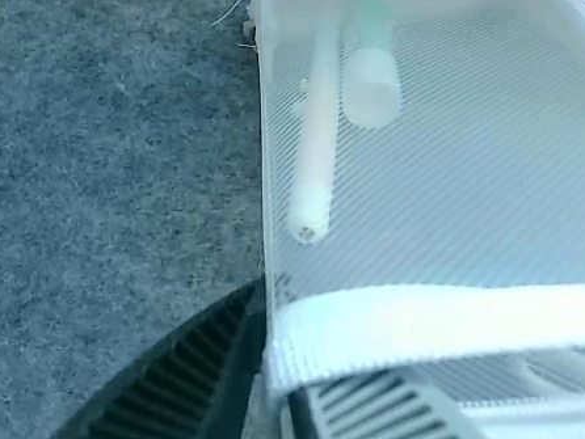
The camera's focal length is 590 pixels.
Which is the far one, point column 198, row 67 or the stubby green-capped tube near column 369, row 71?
point column 198, row 67
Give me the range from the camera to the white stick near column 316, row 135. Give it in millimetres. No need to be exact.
253 mm
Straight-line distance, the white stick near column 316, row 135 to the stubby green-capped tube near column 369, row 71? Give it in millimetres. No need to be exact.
45 mm
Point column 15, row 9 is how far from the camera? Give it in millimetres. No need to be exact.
323 mm
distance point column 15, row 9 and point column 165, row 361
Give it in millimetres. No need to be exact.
290 mm
